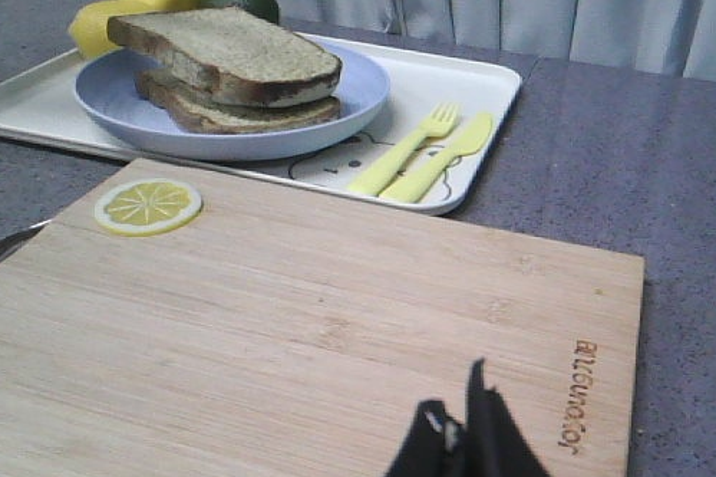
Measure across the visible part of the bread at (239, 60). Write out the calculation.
Real size ≈ 14.6 cm
Edge pixels: (136, 14), (322, 97)
Size in the image = √((322 - 136)² + (97 - 14)²) = 204 px
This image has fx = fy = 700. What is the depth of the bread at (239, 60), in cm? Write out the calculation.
Depth = focal length · real size / size in the image = 700 · 14.6 / 204 = 50.1 cm
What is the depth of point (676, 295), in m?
0.410
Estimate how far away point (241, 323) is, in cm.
34.2
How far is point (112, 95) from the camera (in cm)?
53.5
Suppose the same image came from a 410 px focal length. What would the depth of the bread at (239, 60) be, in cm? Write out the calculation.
Depth = focal length · real size / size in the image = 410 · 14.6 / 204 = 29.3 cm
